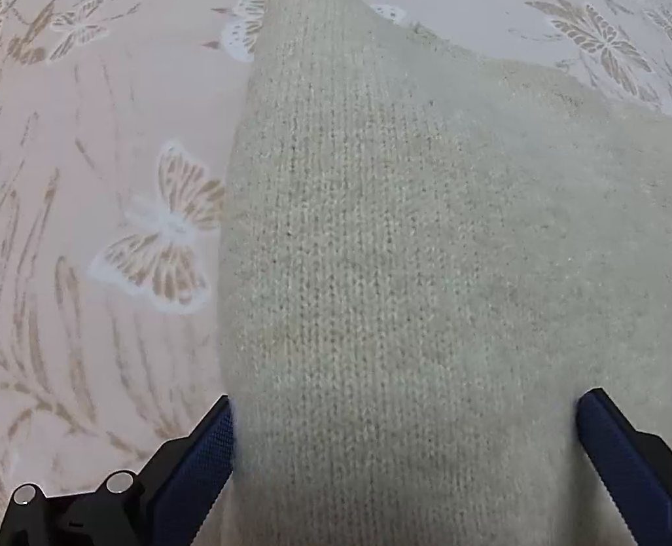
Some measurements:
So how far is the surface at 360,53 from the surface at 201,341?
Answer: about 0.123 meters
Looking at this photo, is the surface at 580,329 farther from the camera than the surface at 111,404? Return a boolean.
Answer: false
Which of the surface at 360,53 and the surface at 200,162 is at the greater distance from the camera?
Answer: the surface at 200,162
Please tell me the depth of the surface at 201,341 as seen from the camera.
Answer: about 0.152 meters
In this picture, how far from the camera is the surface at 133,112?
Answer: about 0.182 meters
